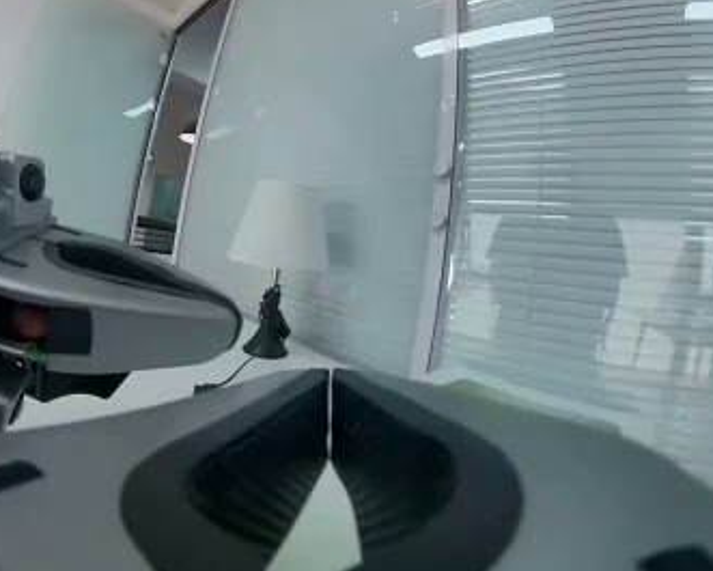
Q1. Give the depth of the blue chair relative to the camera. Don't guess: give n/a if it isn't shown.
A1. n/a

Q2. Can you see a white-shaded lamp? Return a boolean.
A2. True

